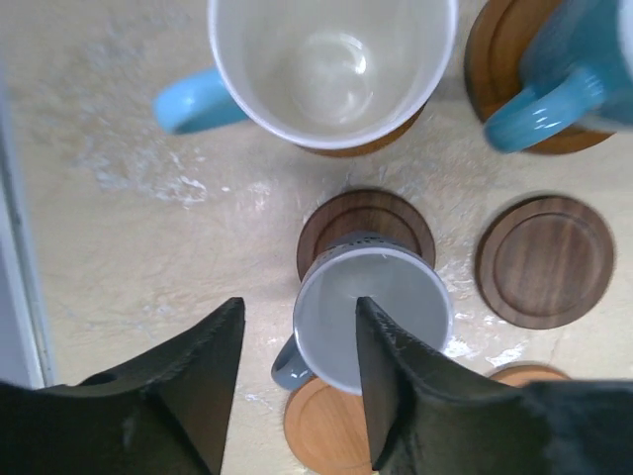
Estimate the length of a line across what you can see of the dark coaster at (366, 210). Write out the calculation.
Actual span ≈ 8.2 cm
Edge pixels: (300, 237), (428, 224)
Apparent span = √((428 − 300)² + (237 − 224)²) = 129 px
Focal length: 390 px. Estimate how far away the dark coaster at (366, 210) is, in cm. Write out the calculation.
Distance from the camera = focal length × actual span ÷ apparent span = 390 × 8.2 ÷ 129 = 24.8 cm
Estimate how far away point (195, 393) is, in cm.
8.5
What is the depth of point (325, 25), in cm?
20.5
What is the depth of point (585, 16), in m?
0.146
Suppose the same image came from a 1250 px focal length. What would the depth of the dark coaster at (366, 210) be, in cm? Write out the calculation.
Distance from the camera = focal length × actual span ÷ apparent span = 1250 × 8.2 ÷ 129 = 79.5 cm
